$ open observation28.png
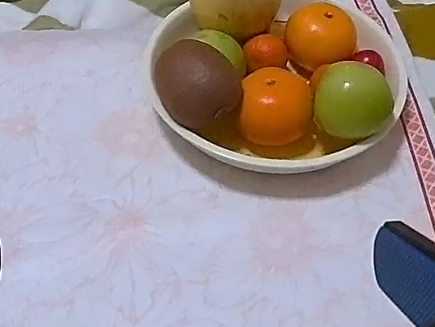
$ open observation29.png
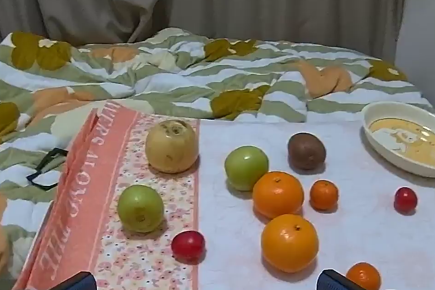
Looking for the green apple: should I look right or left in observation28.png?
right

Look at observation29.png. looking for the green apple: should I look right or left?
left

